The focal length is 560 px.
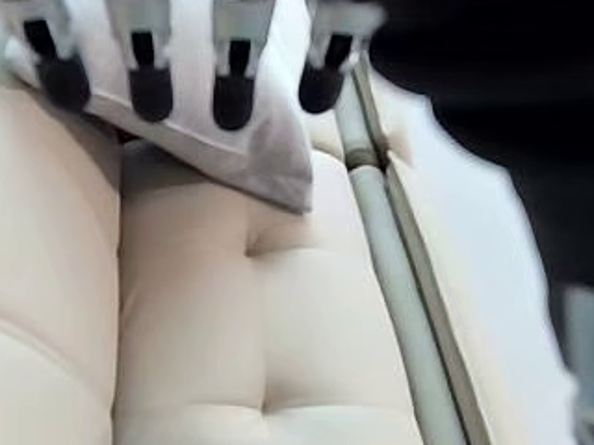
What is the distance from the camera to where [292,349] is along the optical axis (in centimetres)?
59.6

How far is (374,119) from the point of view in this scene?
0.90m

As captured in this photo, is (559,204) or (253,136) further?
(253,136)

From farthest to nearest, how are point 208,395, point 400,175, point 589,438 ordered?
point 400,175 > point 208,395 > point 589,438

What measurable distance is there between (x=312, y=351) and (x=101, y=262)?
0.24 metres

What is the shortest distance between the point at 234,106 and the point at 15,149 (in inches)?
12.60

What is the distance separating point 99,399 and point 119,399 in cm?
4.7

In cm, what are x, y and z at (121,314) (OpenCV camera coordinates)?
(-18.3, 9.6, 56.1)

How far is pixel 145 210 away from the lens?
645mm

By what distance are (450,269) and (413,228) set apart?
0.07 meters

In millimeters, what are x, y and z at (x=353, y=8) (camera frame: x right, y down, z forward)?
(8, -32, 85)

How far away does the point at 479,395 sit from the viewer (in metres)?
0.65

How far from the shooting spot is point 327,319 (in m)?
0.64

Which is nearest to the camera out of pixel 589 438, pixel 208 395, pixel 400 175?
pixel 589 438

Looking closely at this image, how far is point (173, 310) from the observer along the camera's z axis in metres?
0.58

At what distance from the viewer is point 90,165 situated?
0.55 meters

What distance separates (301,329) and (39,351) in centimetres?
30.1

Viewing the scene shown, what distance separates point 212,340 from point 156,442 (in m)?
0.11

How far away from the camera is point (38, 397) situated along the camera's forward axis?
0.37 meters

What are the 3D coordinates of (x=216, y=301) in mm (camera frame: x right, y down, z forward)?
(-89, 86, 597)

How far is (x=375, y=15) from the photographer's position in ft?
0.30

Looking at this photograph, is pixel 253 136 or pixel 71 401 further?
pixel 253 136
